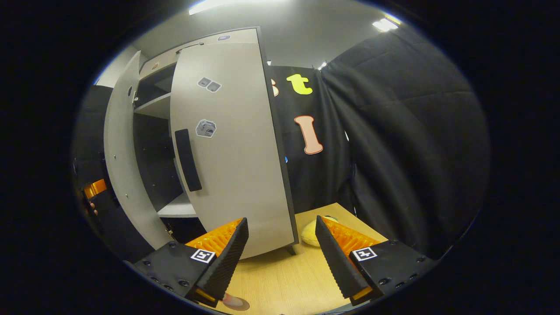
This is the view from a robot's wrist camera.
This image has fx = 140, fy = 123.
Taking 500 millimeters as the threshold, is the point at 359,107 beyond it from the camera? Yes
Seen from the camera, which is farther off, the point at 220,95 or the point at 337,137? point at 337,137
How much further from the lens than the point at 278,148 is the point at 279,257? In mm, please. 100
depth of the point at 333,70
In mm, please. 896
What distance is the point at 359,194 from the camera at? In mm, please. 889
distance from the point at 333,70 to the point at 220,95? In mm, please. 1130
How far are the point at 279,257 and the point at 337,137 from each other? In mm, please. 948
